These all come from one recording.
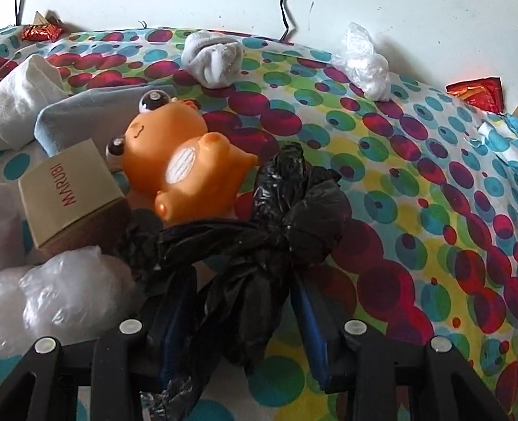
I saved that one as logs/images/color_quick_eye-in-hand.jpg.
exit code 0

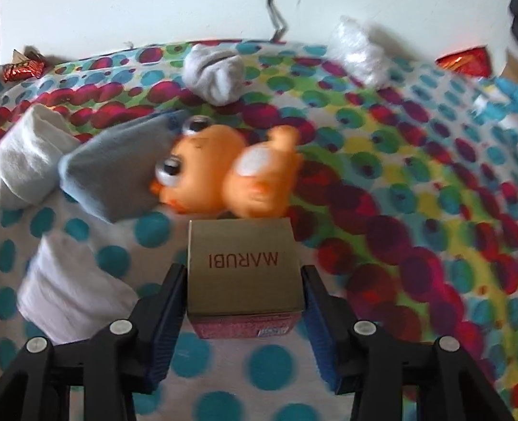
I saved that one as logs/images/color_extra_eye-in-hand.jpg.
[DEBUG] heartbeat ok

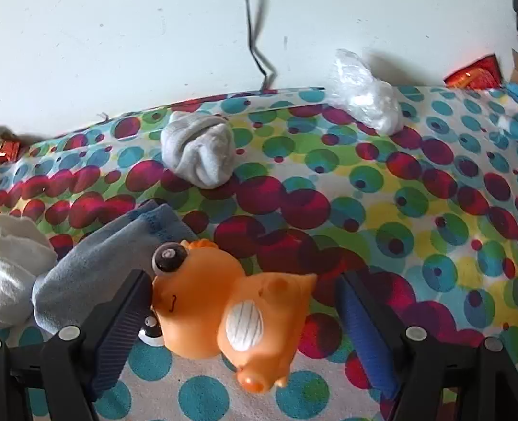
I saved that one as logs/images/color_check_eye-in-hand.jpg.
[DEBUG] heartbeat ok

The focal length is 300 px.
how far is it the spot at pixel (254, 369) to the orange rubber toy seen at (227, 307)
25 millimeters.
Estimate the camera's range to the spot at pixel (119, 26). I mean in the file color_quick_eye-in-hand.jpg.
277 millimeters.
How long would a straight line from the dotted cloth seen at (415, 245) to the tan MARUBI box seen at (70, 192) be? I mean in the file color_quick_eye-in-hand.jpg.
186 millimeters.
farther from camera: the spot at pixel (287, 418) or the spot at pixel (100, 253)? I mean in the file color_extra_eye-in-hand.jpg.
The spot at pixel (100, 253).
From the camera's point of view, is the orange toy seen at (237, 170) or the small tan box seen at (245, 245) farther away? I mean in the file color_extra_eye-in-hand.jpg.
The orange toy.
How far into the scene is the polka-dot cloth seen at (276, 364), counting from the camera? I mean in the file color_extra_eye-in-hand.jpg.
135 millimeters.
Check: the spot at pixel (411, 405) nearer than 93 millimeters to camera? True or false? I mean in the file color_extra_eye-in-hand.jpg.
False.
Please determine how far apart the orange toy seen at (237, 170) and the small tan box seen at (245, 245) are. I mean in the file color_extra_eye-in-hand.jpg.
41 millimeters.
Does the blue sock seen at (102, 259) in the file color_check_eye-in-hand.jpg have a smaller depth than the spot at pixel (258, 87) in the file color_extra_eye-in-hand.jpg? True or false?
True.
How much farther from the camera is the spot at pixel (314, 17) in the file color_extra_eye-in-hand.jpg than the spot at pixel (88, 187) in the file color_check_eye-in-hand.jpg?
48 millimeters.
